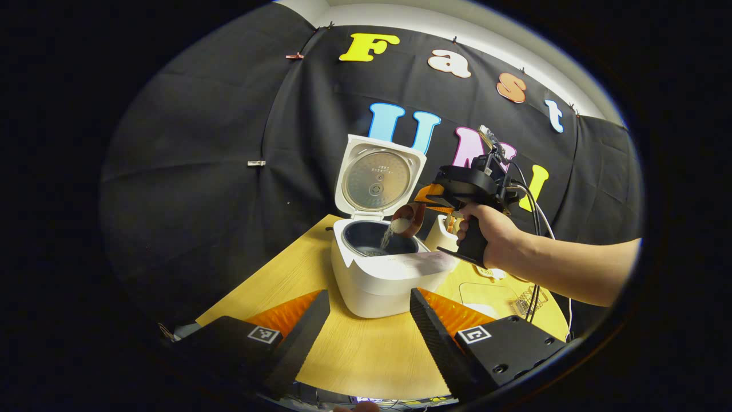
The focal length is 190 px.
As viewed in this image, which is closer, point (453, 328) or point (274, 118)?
point (453, 328)

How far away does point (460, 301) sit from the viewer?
43.4cm

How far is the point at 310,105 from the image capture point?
72.9cm

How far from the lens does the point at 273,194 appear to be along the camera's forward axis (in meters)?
0.87

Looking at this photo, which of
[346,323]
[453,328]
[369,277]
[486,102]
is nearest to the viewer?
[453,328]

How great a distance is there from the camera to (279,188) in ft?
2.85

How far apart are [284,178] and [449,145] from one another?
32.47 inches

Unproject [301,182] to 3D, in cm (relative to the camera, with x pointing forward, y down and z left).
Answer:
(86.8, -16.0, 32.2)

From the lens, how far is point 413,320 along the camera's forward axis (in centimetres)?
35.1

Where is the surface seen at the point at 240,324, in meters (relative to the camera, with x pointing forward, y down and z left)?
(0.066, 0.075, 0.073)

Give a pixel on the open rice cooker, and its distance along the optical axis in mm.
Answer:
(384, 273), 283 mm

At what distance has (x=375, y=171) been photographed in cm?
47.6

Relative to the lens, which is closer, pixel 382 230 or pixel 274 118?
pixel 382 230

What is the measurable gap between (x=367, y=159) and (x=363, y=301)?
0.37 m

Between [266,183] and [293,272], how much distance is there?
614 millimetres

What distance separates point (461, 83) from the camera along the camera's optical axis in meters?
0.61

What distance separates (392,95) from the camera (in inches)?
27.28

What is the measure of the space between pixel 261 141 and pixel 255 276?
71.8 cm
